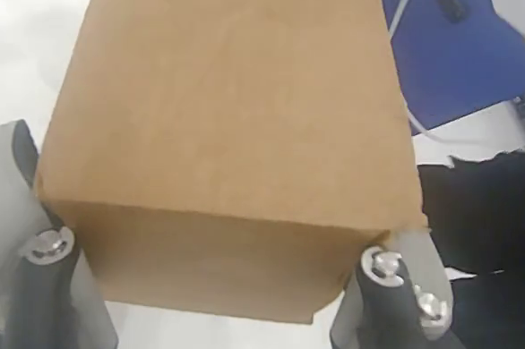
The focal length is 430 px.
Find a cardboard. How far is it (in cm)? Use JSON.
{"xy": [225, 156], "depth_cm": 9.0}
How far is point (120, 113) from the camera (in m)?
0.094
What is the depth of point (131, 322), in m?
0.229
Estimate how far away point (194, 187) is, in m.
0.088
